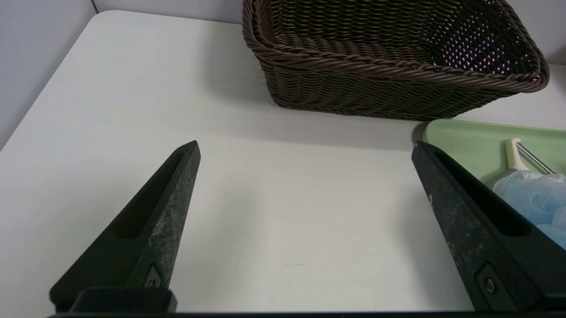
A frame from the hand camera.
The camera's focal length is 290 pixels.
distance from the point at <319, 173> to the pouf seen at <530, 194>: 16.9 cm.
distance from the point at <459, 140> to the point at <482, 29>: 13.5 cm.
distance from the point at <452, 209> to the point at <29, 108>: 39.0 cm.
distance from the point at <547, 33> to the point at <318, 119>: 38.8 cm.
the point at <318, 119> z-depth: 33.3 cm.
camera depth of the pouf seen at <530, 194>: 21.1 cm.
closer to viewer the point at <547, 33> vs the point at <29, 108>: The point at <29, 108>.
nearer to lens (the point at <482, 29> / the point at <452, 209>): The point at <452, 209>.
